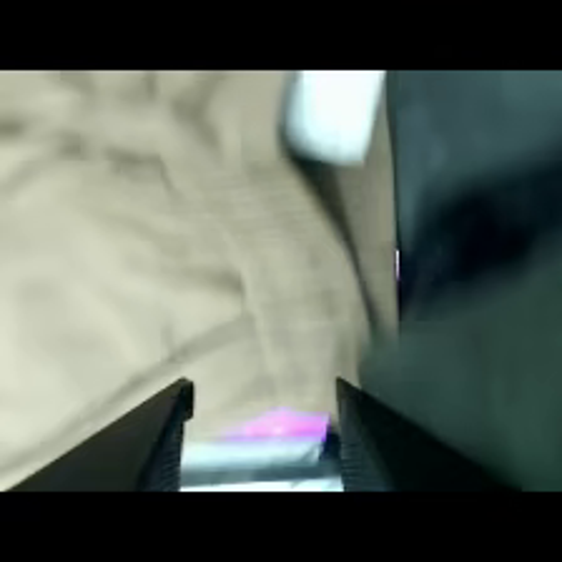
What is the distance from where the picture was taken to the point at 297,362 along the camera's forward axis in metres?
0.322

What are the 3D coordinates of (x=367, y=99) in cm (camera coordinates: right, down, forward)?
(5.7, -9.8, 26.5)

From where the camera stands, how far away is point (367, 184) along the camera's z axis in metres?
0.279

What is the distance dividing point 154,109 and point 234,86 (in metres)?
0.041

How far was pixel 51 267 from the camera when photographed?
0.317 meters

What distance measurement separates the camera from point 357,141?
272 mm

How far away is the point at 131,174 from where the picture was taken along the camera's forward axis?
0.957 feet

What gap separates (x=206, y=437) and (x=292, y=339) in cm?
8.5

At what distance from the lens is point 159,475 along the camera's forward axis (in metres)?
0.131

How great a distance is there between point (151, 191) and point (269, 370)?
0.117 m

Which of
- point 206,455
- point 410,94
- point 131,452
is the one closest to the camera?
point 131,452

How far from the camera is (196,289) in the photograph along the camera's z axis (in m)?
0.308

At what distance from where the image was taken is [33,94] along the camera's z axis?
280mm

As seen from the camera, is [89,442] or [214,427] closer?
[89,442]

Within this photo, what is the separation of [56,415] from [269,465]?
0.441ft

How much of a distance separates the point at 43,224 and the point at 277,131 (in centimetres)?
13.3

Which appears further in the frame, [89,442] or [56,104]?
[56,104]

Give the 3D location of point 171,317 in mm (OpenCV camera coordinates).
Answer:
(-40, 3, 316)

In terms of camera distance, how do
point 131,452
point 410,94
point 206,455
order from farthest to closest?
point 206,455
point 410,94
point 131,452

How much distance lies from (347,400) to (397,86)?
0.570ft

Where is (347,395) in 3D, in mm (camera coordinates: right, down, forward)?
(27, 22, 150)

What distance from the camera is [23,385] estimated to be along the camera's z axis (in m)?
0.345
